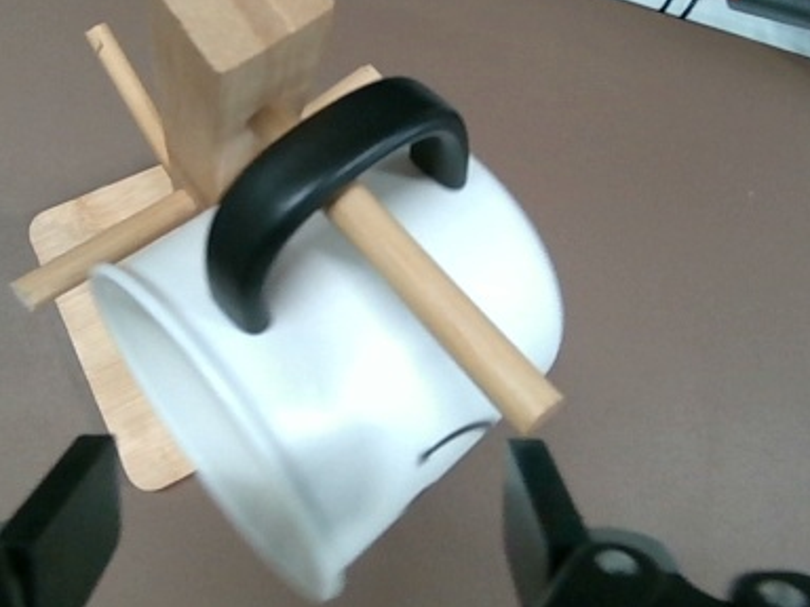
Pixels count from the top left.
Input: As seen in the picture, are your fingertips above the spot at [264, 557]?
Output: Yes.
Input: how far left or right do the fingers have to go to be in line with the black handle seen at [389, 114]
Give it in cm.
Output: That's 1.6 cm to the right.
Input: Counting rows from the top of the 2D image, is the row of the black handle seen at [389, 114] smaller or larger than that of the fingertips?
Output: The row number is smaller for the black handle seen at [389, 114].
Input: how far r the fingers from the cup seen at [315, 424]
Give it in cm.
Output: Distance is 1.6 cm.
